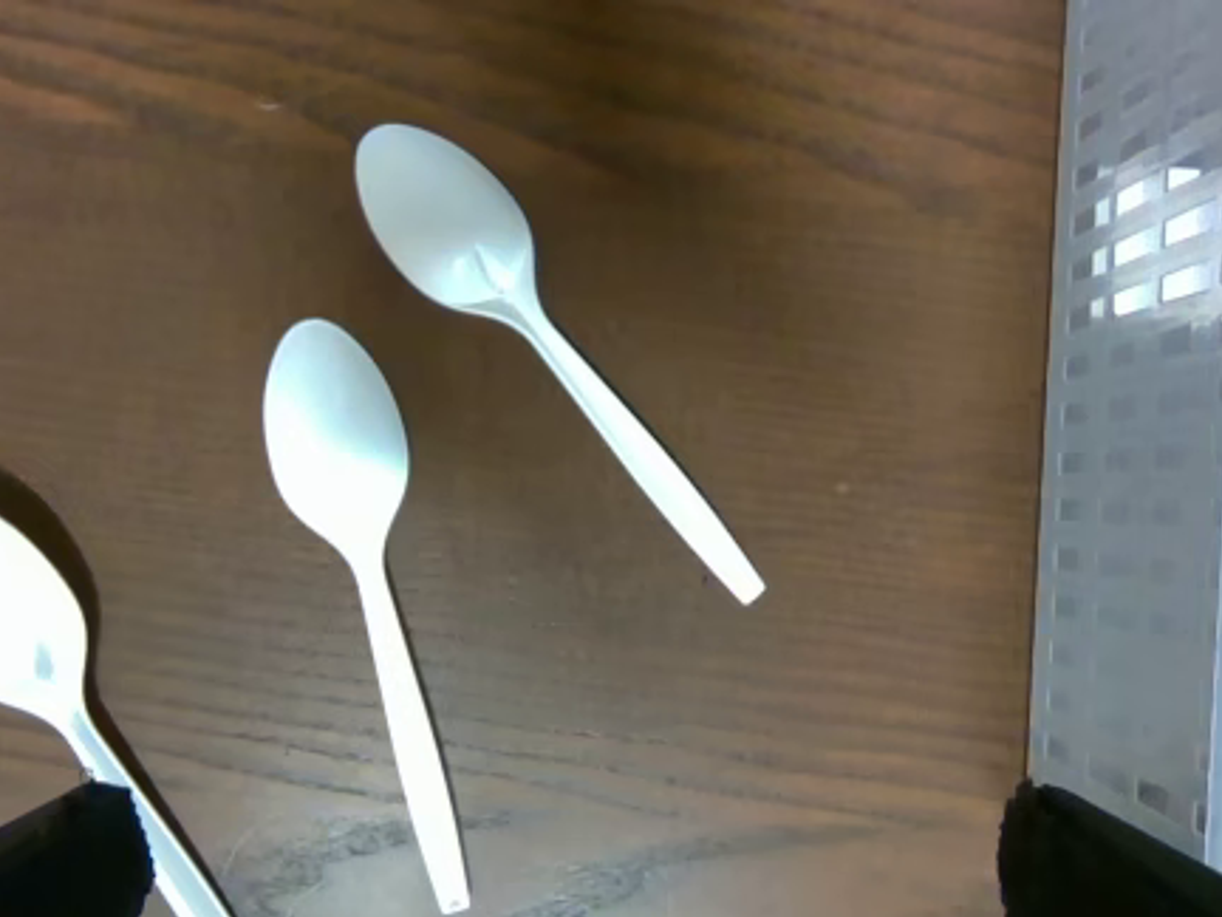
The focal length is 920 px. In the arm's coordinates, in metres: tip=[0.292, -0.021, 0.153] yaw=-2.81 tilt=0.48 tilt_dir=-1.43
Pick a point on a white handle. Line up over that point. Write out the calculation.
White handle: pixel (400, 691)
Going straight down, the gripper lands at: (498, 638)
Error right in the picture ≈ -0.027 m
Error up in the picture ≈ -0.015 m
Picture right, in the arm's axes = (cos(yaw), sin(yaw)) = (cos(-2.81), sin(-2.81)) = (-0.946, -0.326)
Picture up, in the arm's axes = (-sin(yaw), cos(yaw)) = (0.326, -0.946)
Move = error right × picture right + error up × picture up = -0.027 × (-0.946, -0.326) + (-0.015) × (0.326, -0.946) = (0.021, 0.023) m
New position = tip + move = (0.292, -0.021) + (0.021, 0.023) = (0.313, 0.002) m
Distance to move = √(0.021² + 0.023²) = 0.031 m
Already lined up (within 0.02 m)? 0.031 ≥ 0.02, so no
